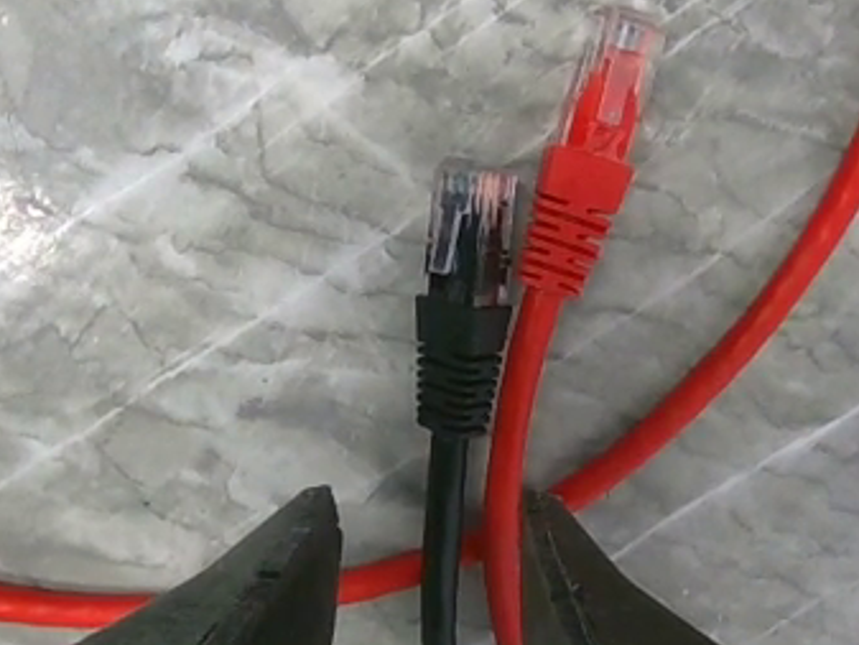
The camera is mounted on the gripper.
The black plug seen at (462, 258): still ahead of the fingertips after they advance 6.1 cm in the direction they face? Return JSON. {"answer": false}
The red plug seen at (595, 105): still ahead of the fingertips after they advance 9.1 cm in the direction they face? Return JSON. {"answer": false}
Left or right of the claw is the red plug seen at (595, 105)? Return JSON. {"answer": "right"}
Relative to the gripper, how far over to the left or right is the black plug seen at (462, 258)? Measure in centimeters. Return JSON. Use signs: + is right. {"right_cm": 0.5}
